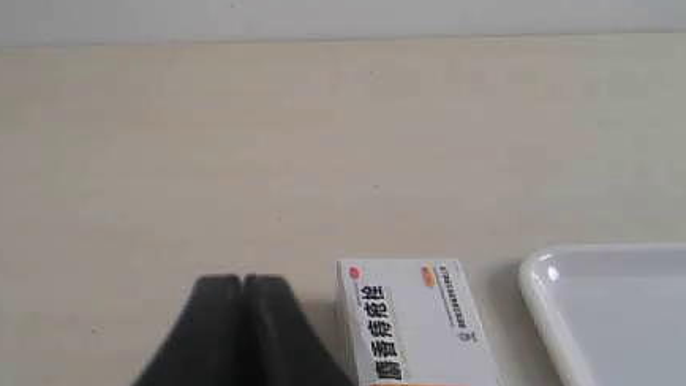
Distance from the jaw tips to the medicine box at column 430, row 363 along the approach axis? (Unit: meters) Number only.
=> 0.163
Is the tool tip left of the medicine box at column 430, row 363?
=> yes
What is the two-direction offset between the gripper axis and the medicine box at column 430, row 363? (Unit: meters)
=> right by 0.076, down by 0.130
